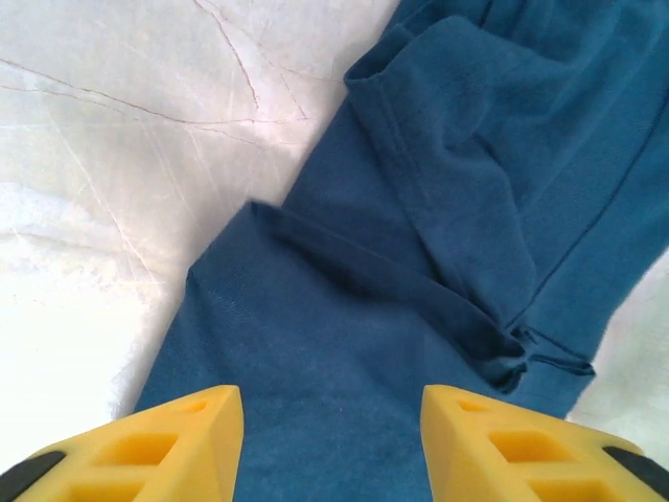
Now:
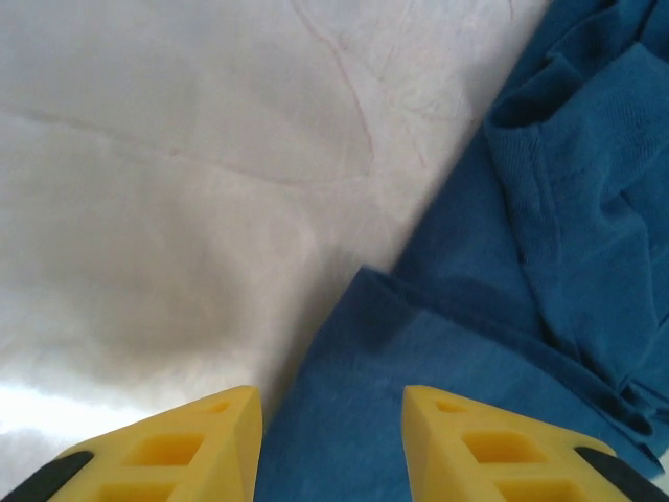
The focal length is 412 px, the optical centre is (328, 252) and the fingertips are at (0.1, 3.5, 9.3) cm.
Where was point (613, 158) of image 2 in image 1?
[447, 104]
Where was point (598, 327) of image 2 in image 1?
[483, 269]
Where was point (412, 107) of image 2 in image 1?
[289, 68]
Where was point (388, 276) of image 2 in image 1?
[279, 208]
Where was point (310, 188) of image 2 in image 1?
[204, 128]
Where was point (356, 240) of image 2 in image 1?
[248, 175]
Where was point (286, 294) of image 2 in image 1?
[188, 215]
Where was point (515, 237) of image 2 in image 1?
[386, 178]
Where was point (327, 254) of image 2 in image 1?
[222, 185]
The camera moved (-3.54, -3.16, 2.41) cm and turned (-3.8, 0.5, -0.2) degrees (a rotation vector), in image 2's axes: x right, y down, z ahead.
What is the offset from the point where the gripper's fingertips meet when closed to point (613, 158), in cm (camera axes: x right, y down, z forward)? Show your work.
In image 1: (447, 104)
Lens distortion: small
Corrected for the turn = (447, 104) rotated by (3.8, -0.5, 0.2) degrees = (447, 73)
Shift in x = 447 - 613 = -166 px
Pixels from centre = 447 - 328 = 119 px
Depth = (focal length * move right - pixels from centre * move ahead) / shift = (412 * (-3.54) - 119 * 2.41) / (-166) = (-1458.48 - 286.79) / (-166) = -1745.27 / (-166) = 10.5 cm
Right of the camera = (x - centre x) * depth / focal length = (613 - 328) * 10.5 / 412 = 7.3 cm
Down from the camera = (y - centre y) * depth / focal length = (158 - 252) * 10.5 / 412 = -2.4 cm
Offset = (right, down, depth) - fingertips = (7.3, -2.4, 10.5) - (0.1, 3.5, 9.3) = (7.2, -5.9, 1.2) cm
If I closed now, would that point be between the fingertips? no
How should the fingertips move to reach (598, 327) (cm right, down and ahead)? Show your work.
In image 1: (483, 269)
Lens distortion: small
Corrected for the turn = (483, 269) rotated by (3.8, -0.5, 0.2) degrees = (479, 242)
Shift in x = 479 - 598 = -119 px
Pixels from centre = 479 - 328 = 151 px
Depth = (focal length * move right - pixels from centre * move ahead) / shift = (412 * (-3.54) - 151 * 2.41) / (-119) = (-1458.48 - 363.91) / (-119) = -1822.39 / (-119) = 15.3 cm
Right of the camera ~ 10.2 cm
Down from the camera ~ 2.8 cm
Offset = (right, down, depth) - fingertips = (10.2, 2.8, 15.3) - (0.1, 3.5, 9.3) = (10.1, -0.7, 6.0) cm
If I closed now, would that point be between the fingertips? no
